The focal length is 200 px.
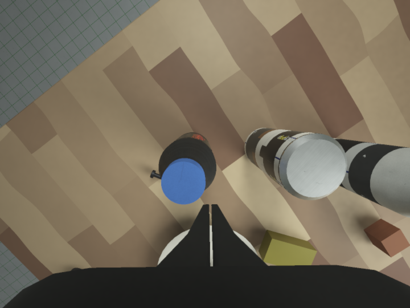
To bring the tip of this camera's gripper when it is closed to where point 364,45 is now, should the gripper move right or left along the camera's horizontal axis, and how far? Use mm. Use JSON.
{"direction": "right", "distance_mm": 207}

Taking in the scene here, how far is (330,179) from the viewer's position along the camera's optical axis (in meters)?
0.15

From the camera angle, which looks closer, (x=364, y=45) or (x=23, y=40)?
(x=364, y=45)

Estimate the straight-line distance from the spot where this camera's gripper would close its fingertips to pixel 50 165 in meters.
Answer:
0.29

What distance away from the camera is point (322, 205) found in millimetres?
301

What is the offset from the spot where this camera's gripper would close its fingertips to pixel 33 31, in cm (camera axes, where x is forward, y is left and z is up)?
(85.3, 81.1, 60.7)

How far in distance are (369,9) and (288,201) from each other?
0.890ft

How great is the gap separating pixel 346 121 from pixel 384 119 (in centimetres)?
5.4

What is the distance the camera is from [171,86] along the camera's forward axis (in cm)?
26.9

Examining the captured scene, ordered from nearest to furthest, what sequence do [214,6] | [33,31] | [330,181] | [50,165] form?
[330,181] → [214,6] → [50,165] → [33,31]

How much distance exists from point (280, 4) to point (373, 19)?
0.406 ft

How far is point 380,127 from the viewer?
0.933ft

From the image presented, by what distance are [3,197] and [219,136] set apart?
0.32 metres

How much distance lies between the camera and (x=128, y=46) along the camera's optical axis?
0.26m

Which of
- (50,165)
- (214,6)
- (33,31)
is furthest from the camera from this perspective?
(33,31)

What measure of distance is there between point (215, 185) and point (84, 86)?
0.730 feet

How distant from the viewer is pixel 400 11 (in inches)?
10.26

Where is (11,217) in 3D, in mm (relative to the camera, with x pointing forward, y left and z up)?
(293, 281, -91)

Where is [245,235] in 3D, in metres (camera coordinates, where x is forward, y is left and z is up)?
(0.306, -0.062, -0.123)

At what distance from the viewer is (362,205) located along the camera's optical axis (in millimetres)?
303

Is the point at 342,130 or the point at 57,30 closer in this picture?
the point at 342,130

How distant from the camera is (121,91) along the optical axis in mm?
269

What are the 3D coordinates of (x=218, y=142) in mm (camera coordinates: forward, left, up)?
(283, -20, 16)

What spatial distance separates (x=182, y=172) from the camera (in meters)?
0.14

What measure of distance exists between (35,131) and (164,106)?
0.588ft
